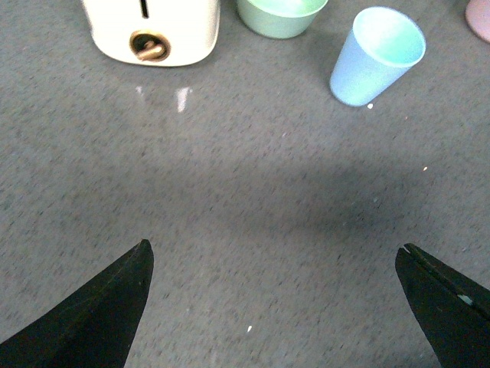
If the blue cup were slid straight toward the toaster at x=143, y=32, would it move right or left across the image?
left

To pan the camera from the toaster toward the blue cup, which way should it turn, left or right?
right

